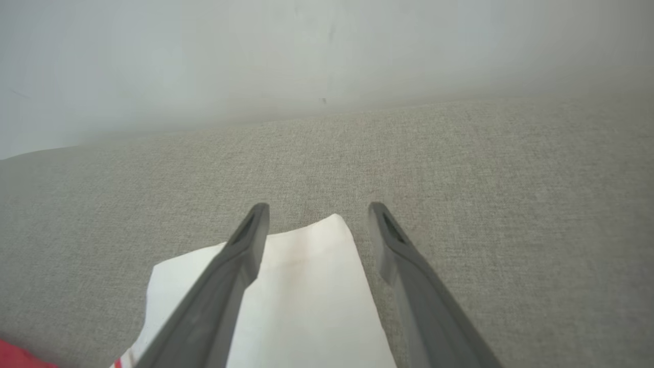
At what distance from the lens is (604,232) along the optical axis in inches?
5.98

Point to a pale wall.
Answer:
(307,61)

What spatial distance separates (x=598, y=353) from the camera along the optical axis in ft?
0.379

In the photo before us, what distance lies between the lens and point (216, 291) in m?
0.064

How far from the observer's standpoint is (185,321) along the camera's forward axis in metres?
0.056

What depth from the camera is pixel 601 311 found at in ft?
0.414
